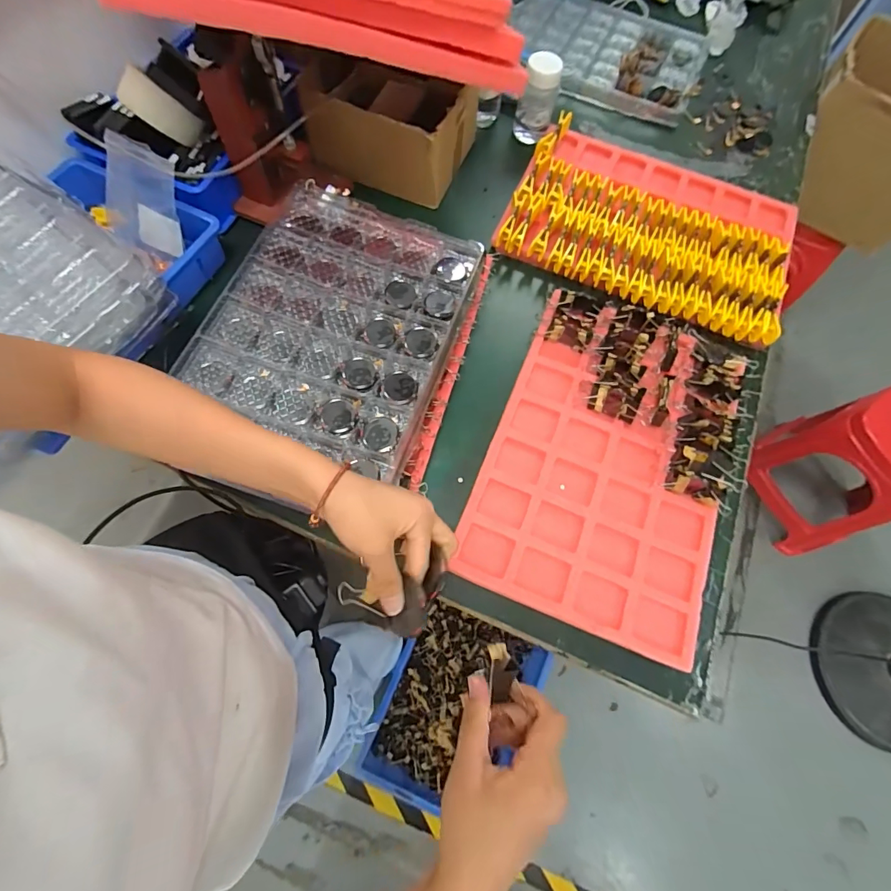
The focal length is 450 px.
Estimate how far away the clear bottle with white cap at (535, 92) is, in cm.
86.6
